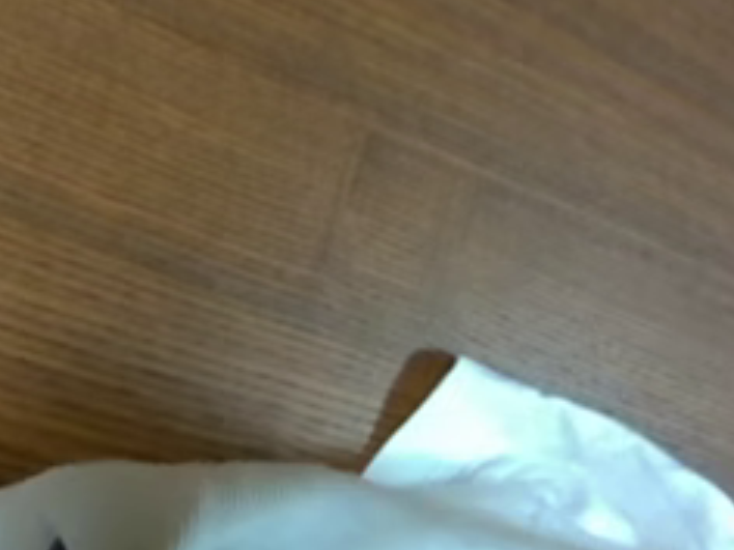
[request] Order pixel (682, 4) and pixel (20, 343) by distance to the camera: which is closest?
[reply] pixel (20, 343)
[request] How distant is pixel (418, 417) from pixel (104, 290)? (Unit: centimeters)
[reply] 8.9
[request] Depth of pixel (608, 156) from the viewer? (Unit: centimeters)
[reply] 29.7
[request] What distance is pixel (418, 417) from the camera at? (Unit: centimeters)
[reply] 25.8
